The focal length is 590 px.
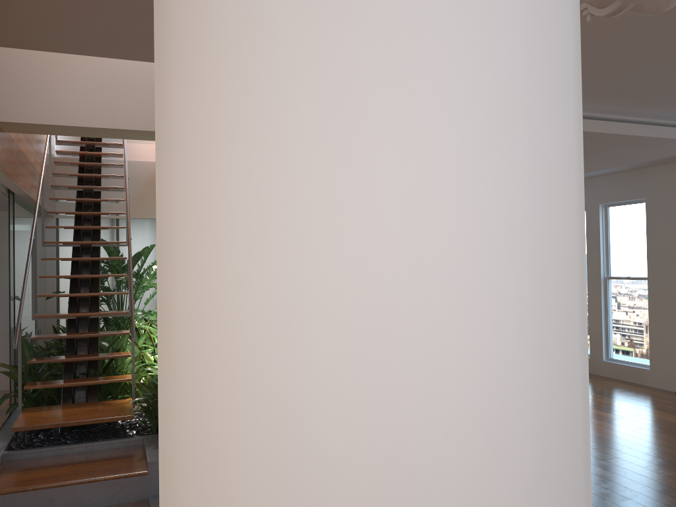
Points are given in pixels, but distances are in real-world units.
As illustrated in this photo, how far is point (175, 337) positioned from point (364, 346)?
0.44 ft

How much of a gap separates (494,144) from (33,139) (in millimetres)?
6400

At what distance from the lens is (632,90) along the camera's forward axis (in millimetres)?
3903

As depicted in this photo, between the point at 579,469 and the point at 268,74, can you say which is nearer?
the point at 268,74

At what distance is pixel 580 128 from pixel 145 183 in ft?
27.9

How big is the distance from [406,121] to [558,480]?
232 mm

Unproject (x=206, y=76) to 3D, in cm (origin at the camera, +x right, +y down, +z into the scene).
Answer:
(-8, -11, 35)

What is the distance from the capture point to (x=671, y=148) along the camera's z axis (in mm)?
5054

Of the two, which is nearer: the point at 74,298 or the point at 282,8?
the point at 282,8

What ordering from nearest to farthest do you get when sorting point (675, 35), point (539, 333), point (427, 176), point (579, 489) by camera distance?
point (427, 176) < point (539, 333) < point (579, 489) < point (675, 35)

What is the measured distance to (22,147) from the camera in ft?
16.6

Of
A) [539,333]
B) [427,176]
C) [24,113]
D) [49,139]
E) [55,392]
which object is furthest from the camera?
[49,139]

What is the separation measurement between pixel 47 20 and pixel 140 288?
4.75 meters

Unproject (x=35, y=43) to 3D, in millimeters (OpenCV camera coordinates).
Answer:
(-1506, -1049, 2920)

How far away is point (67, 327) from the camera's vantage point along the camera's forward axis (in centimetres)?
514

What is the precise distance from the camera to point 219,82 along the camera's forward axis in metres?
0.35

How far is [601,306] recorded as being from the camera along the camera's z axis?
7.95 meters

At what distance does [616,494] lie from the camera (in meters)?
3.93

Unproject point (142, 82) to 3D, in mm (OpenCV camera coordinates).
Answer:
(-1427, -1244, 4267)

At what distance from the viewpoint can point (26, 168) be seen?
531 centimetres

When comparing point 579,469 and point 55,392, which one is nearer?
point 579,469

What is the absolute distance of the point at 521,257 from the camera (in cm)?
34

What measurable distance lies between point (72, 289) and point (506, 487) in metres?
5.80
